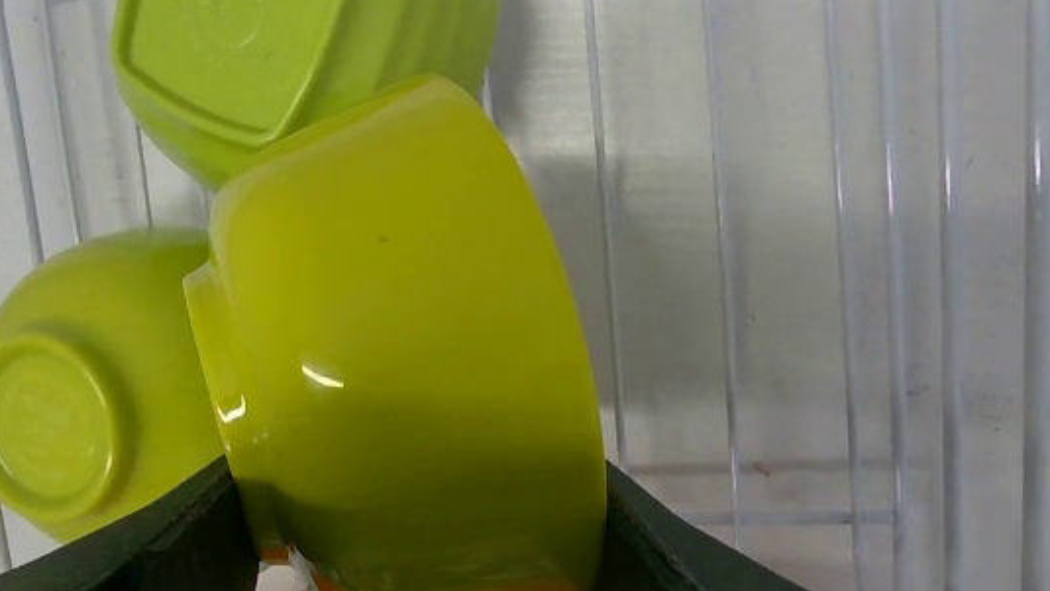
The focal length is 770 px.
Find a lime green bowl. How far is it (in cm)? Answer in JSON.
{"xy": [267, 14], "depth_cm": 18.5}
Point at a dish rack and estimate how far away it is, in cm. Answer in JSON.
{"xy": [795, 128], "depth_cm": 21.7}
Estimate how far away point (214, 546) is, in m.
0.113
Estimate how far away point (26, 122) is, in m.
0.288
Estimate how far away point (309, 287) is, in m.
0.113
